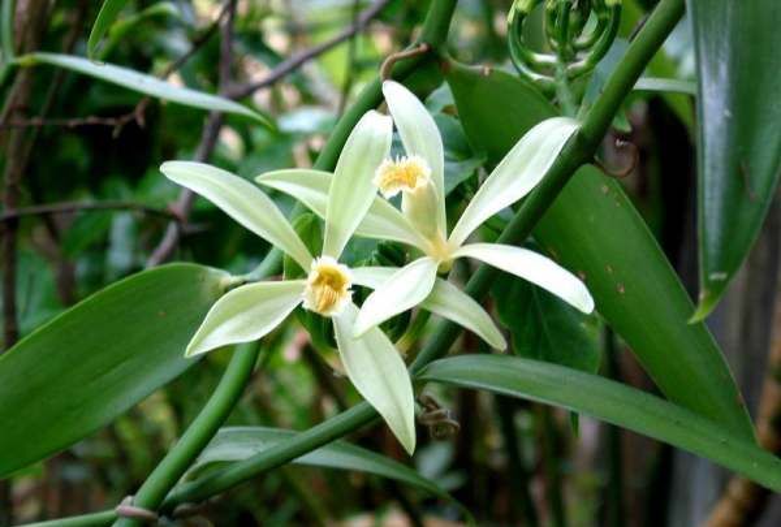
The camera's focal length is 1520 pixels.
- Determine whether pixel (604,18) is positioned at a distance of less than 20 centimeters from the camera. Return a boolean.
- false
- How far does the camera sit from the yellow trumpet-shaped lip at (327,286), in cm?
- around 41.2 centimeters
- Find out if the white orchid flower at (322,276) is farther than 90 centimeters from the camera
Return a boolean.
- false
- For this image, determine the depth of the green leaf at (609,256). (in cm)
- around 45.6 centimeters
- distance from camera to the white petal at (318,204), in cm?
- around 42.6 centimeters
